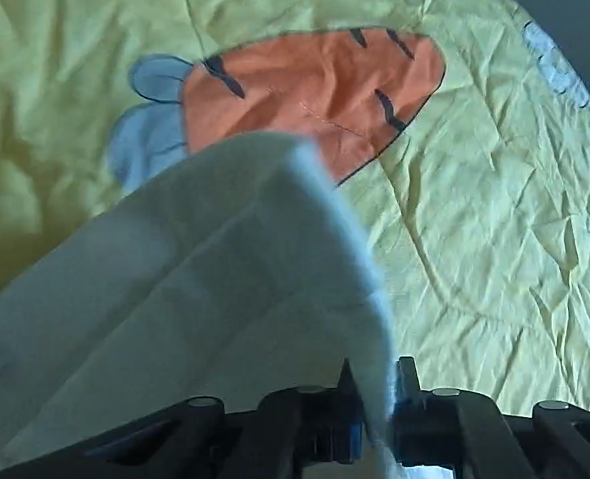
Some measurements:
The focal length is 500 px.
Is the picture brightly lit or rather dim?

Rather dim

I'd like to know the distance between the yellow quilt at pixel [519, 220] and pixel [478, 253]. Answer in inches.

I'd say 2.2 inches.

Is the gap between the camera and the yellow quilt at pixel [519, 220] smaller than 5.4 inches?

No.

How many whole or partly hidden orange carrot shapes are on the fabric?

One

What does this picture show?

A black gripper is at a folded piece of pale cloth, above a wrinkled yellow fabric printed with an orange carrot.

